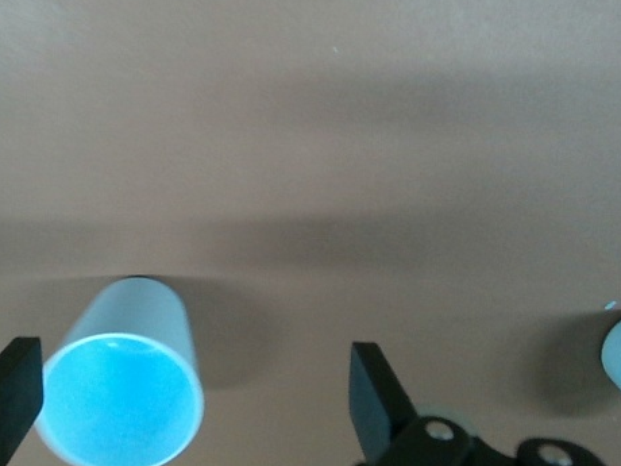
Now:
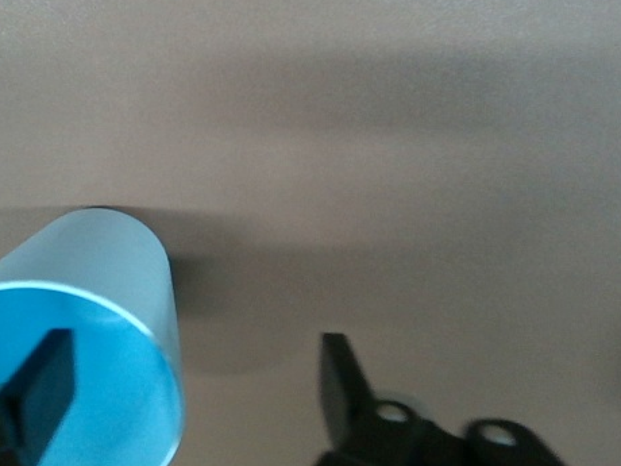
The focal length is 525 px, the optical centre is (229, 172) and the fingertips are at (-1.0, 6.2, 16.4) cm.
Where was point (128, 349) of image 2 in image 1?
[161, 369]
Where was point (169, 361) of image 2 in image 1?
[193, 377]
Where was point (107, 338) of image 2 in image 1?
[146, 364]
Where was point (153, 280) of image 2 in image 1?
[181, 328]
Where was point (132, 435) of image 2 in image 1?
[165, 427]
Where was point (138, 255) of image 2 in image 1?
[168, 308]
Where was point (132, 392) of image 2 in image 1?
[165, 398]
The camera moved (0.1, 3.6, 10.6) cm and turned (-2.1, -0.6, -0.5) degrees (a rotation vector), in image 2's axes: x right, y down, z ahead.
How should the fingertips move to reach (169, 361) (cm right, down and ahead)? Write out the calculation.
Same point in image 1: (193, 377)
Lens distortion: small, but the parallax is too slight for a reliable depth
Depth ~ 13.4 cm
Right of the camera = (x - centre x) * depth / focal length = (169 - 229) * 13.4 / 525 = -1.5 cm
Down from the camera = (y - centre y) * depth / focal length = (361 - 172) * 13.4 / 525 = 4.8 cm
Offset = (right, down, depth) - fingertips = (-1.5, 4.8, 13.4) - (-1.0, 6.2, 16.4) = (-0.5, -1.4, -3.0) cm
Would the fingertips close on that exact spot? maybe
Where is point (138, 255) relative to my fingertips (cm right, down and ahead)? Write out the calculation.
Same point in image 1: (168, 308)
Lens distortion: small
Without the rotation = (168, 308) rotated by (2.1, 0.6, 0.5) degrees = (173, 287)
Parallax in x = 173 - 138 = 35 px
Pixels from centre = 173 - 229 = -56 px
Depth = (focal length * move right - pixels from centre * move ahead) / parallax = (525 * 0.1 - (-56) * 10.6) / 35 = (52.5 - (-593.6)) / 35 = 646.1 / 35 = 18.5 cm
Right of the camera = (x - centre x) * depth / focal length = (138 - 229) * 18.5 / 525 = -3.2 cm
Down from the camera = (y - centre y) * depth / focal length = (255 - 172) * 18.5 / 525 = 2.9 cm
Offset = (right, down, depth) - fingertips = (-3.2, 2.9, 18.5) - (-1.0, 6.2, 16.4) = (-2.2, -3.3, 2.1) cm
Would the fingertips close on that exact spot? no
